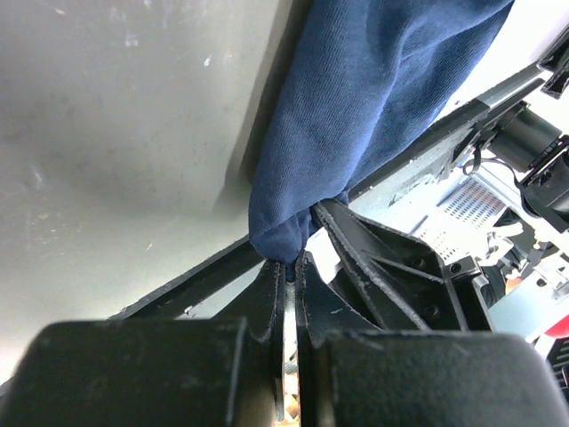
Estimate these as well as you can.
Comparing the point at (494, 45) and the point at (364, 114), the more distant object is the point at (494, 45).
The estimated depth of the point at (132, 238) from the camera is 10 cm.
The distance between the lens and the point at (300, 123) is 10 cm.
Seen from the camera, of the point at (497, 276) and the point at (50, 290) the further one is the point at (497, 276).
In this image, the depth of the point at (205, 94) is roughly 8 cm.
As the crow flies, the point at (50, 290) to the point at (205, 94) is 6 cm.
